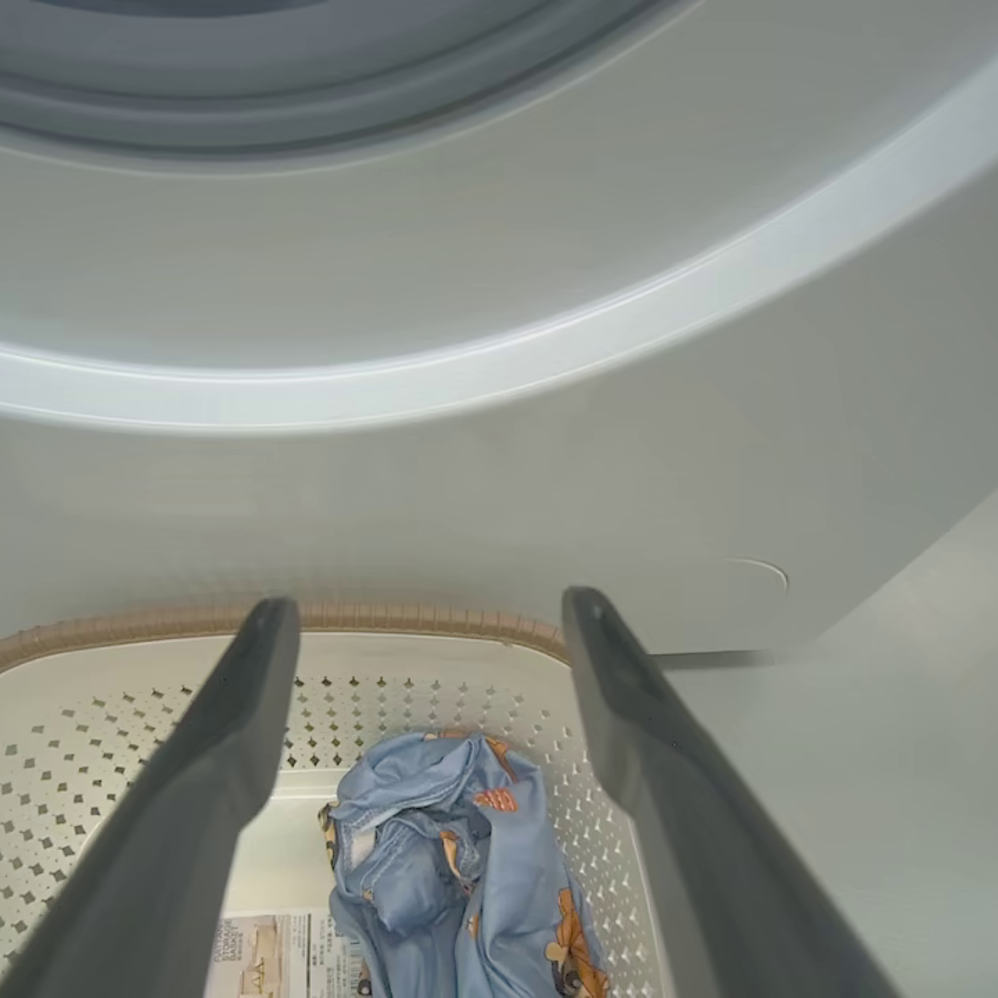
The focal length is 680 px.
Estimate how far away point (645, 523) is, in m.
0.279
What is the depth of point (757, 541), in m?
0.294
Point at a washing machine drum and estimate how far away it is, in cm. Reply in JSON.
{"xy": [186, 78], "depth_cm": 15.1}
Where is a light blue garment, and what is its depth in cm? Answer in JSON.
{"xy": [463, 926], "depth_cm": 27.1}
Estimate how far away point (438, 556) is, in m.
0.283
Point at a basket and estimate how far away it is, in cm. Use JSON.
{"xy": [2, 764], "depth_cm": 26.3}
